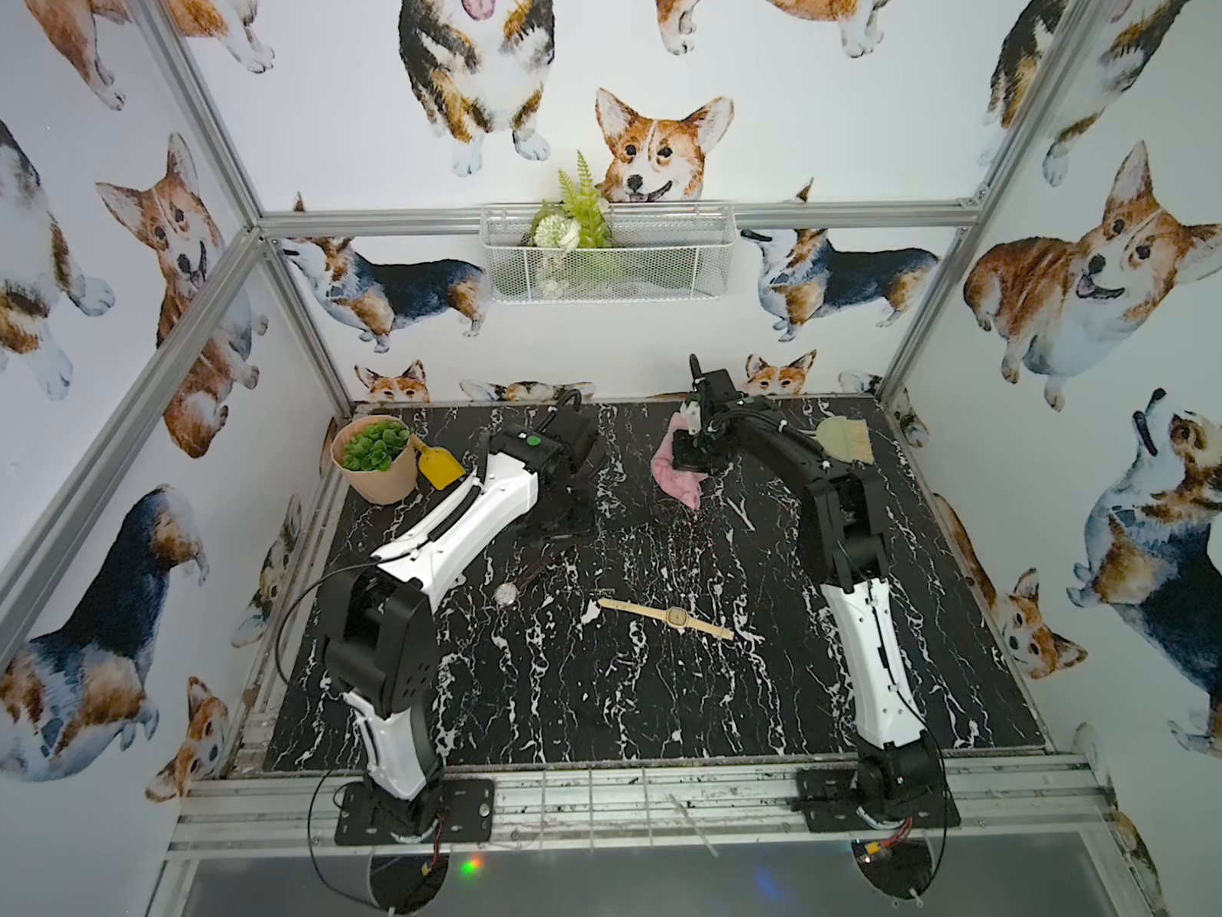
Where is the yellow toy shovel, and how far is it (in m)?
(441, 470), 1.118 m
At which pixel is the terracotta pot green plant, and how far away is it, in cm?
(377, 455), 96.6 cm
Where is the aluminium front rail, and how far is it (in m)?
(256, 811), 0.761 m
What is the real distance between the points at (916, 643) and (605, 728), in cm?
50.8
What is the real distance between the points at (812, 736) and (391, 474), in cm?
77.9
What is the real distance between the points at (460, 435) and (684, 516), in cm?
49.2
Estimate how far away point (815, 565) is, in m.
0.66
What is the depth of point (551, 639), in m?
0.91
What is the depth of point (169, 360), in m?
0.71
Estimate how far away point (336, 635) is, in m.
0.49
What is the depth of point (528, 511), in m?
0.62
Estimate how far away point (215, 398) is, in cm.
83.7
